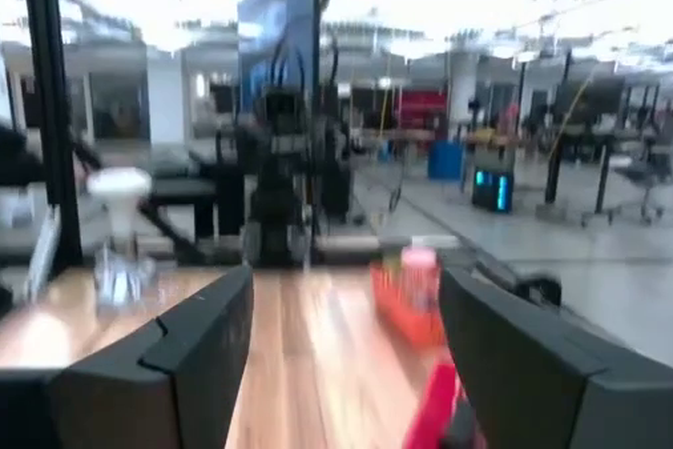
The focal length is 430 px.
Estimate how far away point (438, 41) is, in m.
4.772
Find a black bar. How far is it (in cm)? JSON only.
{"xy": [44, 60], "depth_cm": 68.2}
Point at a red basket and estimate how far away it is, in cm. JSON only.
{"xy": [414, 316], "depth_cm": 52.0}
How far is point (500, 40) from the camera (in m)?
4.761
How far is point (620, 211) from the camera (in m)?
4.633
